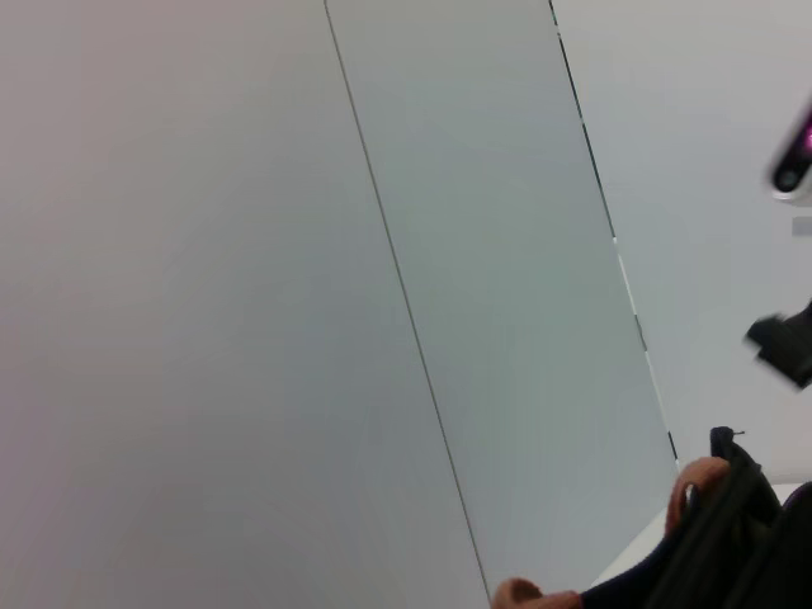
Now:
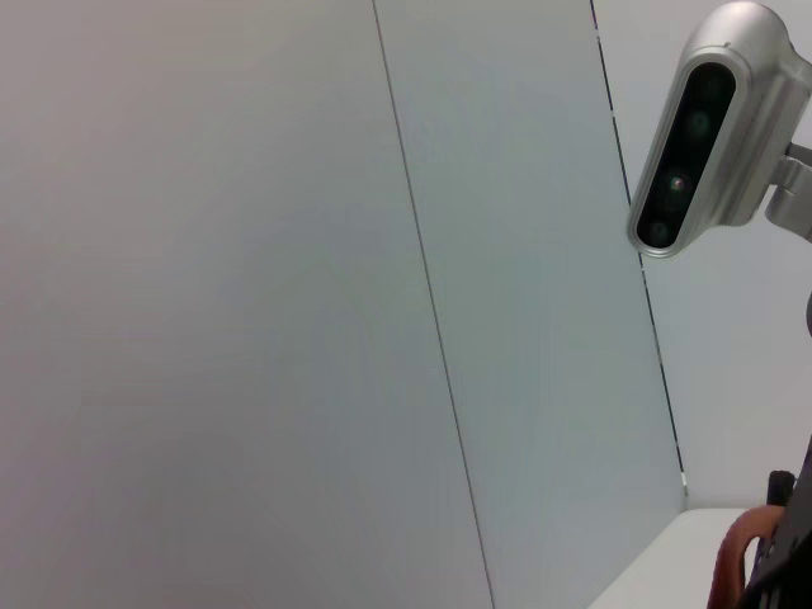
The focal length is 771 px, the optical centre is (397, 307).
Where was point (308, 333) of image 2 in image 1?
[287, 342]
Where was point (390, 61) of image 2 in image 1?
[352, 81]
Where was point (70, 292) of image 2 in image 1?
[54, 316]
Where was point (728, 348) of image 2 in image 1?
[710, 334]
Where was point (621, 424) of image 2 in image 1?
[608, 414]
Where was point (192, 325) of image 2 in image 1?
[172, 340]
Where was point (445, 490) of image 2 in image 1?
[433, 485]
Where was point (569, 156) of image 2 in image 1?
[538, 159]
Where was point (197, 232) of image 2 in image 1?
[172, 254]
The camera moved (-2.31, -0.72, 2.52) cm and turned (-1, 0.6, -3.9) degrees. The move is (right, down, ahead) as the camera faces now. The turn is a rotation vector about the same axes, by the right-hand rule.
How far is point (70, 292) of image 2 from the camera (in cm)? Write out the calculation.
In image 1: (54, 316)
Lens distortion: small
With the camera's turn undone = (54, 316) rotated by (1, -0.6, 3.9) degrees = (45, 279)
Parallax in x = 45 - 70 = -25 px
Pixels from centre = 45 - 397 = -352 px
Depth = (focal length × move right - pixels from centre × move ahead) / parallax = (771 × (-2.31) - (-352) × 2.52) / (-25) = (-1781.01 - (-887.04)) / (-25) = -893.97 / (-25) = 35.8 cm
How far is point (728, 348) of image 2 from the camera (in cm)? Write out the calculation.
In image 1: (710, 334)
Lens distortion: small
With the camera's turn undone = (710, 334) rotated by (1, -0.6, 3.9) degrees = (698, 341)
Parallax in x = 698 - 728 = -30 px
Pixels from centre = 698 - 397 = 301 px
Depth = (focal length × move right - pixels from centre × move ahead) / parallax = (771 × (-2.31) - 301 × 2.52) / (-30) = (-1781.01 - 758.52) / (-30) = -2539.53 / (-30) = 84.7 cm
